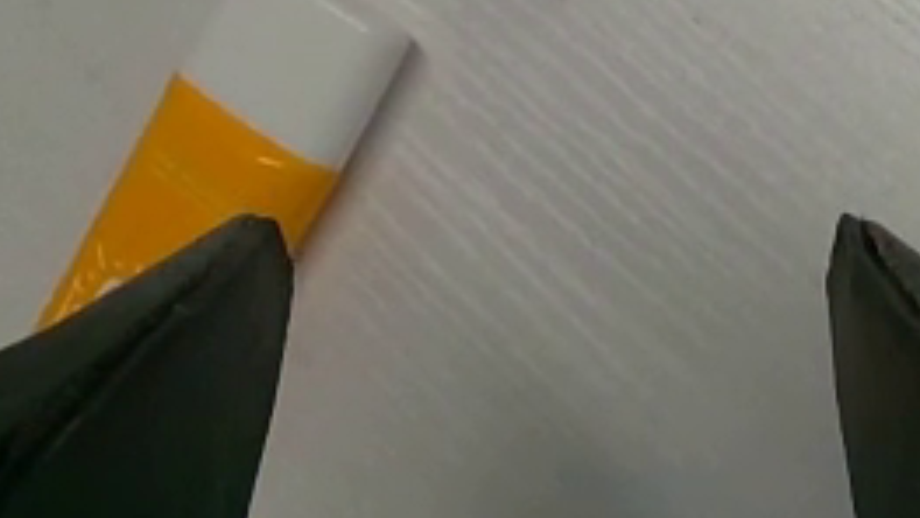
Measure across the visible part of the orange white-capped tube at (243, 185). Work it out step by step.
Real size ≈ 3.4 cm
Endpoints: (146, 131), (311, 223)
Size in the image = √((311 − 146)² + (223 − 131)²) = 189 px
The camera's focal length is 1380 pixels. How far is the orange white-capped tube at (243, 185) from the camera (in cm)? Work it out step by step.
Distance from the camera = focal length × real size ÷ size in the image = 1380 × 3.4 ÷ 189 = 24.8 cm
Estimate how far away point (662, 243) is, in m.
0.238
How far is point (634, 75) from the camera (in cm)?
24.0
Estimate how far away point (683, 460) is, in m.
0.236
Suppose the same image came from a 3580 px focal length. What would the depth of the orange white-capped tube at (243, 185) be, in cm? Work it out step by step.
Distance from the camera = focal length × real size ÷ size in the image = 3580 × 3.4 ÷ 189 = 64.4 cm
